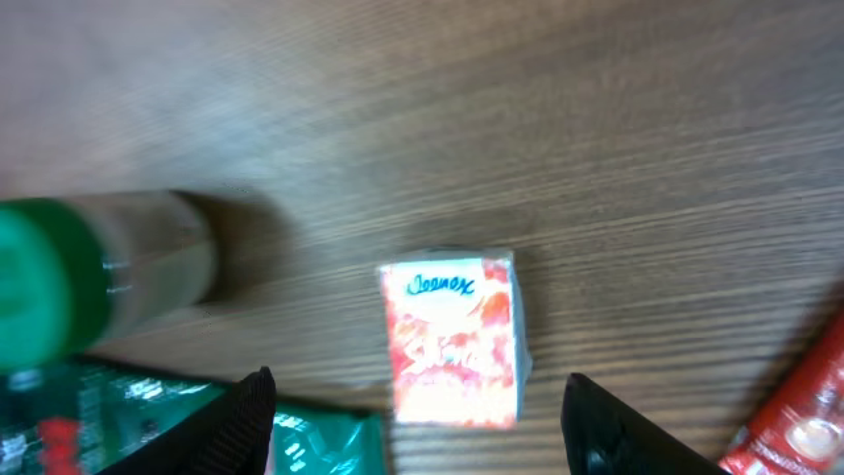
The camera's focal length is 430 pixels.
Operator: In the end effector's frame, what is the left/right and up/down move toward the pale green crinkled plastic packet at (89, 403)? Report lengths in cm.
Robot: left by 20.7 cm, then down by 13.5 cm
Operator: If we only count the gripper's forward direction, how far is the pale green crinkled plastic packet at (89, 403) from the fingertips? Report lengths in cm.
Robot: approx. 12.5 cm
